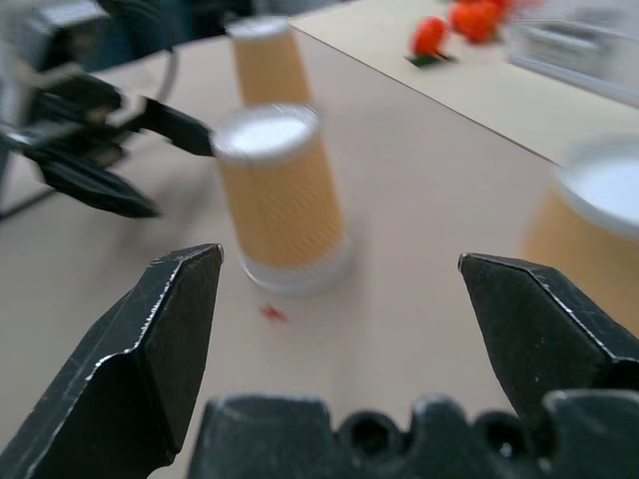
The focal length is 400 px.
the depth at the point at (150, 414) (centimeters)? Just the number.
6.2
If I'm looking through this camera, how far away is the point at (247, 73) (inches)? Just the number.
13.1
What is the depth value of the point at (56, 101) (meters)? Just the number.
0.230
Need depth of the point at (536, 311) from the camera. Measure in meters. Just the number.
0.071
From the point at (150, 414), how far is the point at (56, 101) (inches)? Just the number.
9.3
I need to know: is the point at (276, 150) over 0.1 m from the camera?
yep
